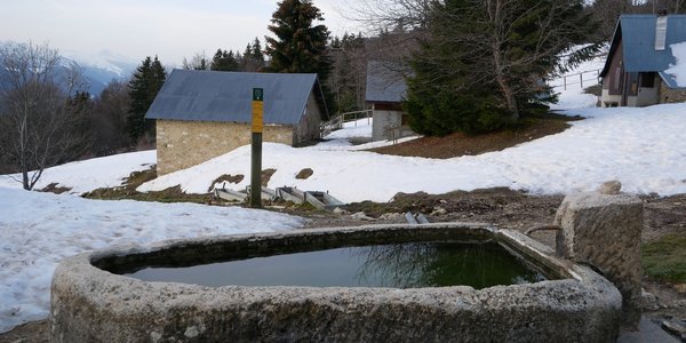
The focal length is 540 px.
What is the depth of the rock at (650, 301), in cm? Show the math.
Endpoints: (645, 289), (645, 310)
True size ≈ 18.1 cm
Apparent size = 310 − 289 = 21 px
Distance = focal length × true size / apparent size = 540 × 18.1 / 21 = 465.4 cm
